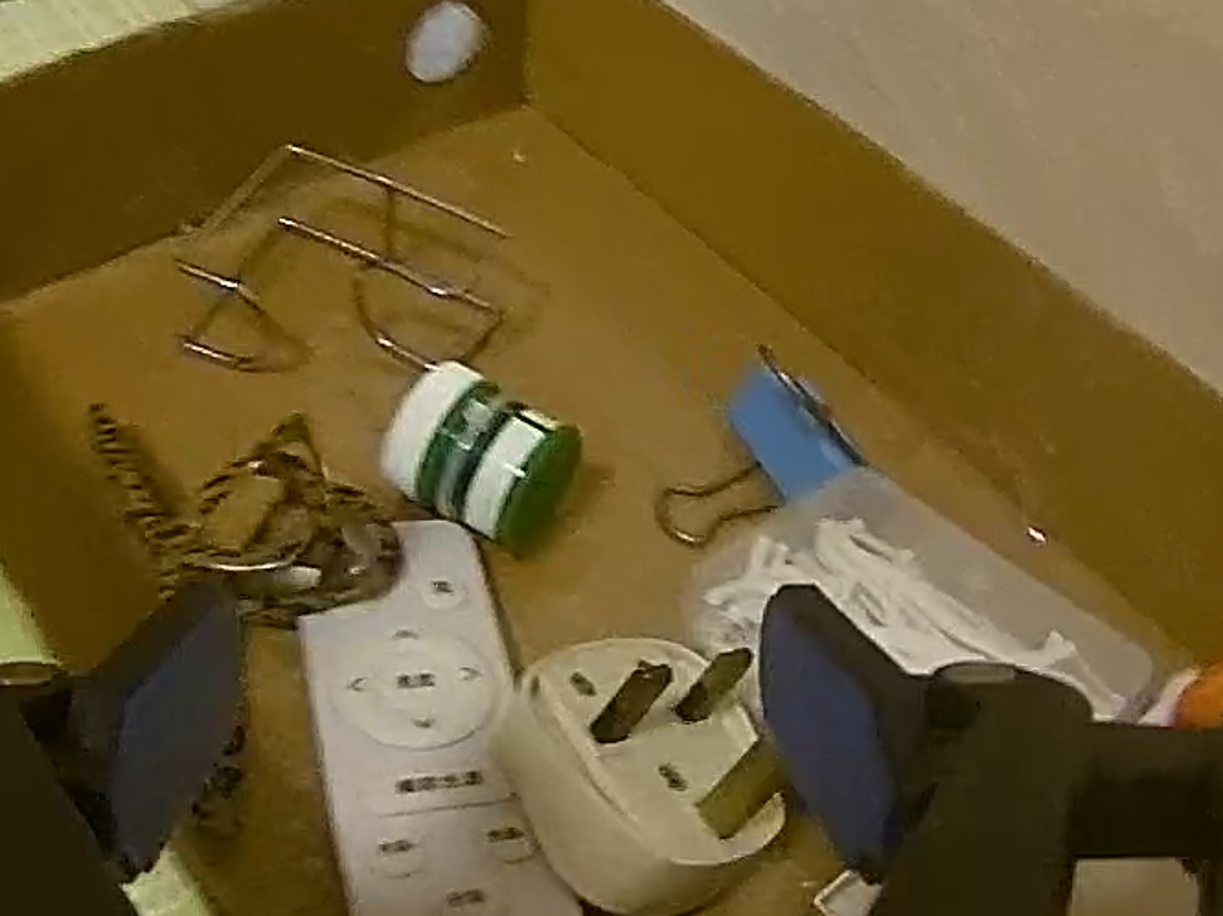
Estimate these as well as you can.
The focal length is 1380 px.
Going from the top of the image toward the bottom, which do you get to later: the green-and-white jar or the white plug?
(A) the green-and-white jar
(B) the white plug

B

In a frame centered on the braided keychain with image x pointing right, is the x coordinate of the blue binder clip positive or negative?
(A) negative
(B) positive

B

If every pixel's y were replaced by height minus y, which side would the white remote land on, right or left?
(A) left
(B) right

A

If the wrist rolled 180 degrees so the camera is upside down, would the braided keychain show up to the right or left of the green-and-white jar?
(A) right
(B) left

A

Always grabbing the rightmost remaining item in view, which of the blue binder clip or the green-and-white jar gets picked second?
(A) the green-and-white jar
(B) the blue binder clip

A

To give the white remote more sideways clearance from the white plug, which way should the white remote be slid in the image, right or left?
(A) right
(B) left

B

